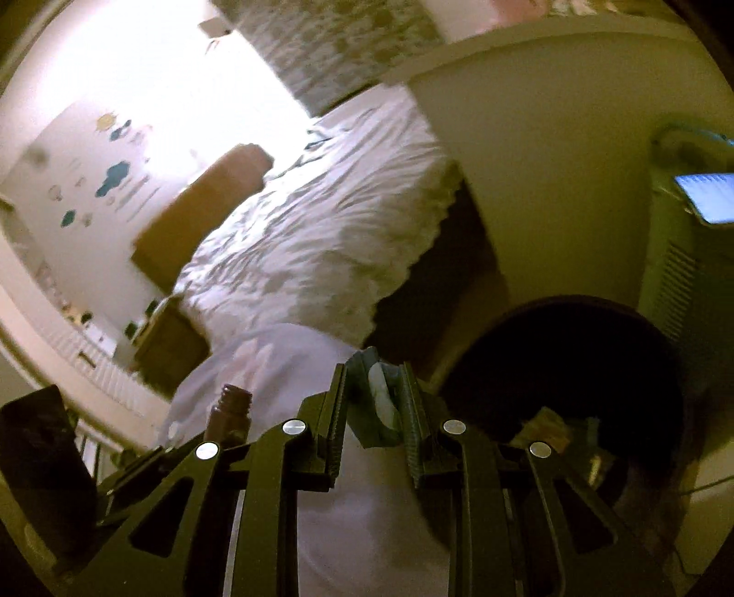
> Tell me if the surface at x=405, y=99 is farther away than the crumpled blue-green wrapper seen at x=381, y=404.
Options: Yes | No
Yes
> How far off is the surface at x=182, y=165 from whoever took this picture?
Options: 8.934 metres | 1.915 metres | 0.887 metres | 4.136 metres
1.915 metres
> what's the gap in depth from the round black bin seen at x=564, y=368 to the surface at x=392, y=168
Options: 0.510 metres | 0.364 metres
0.510 metres
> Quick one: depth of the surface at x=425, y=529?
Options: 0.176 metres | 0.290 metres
0.176 metres
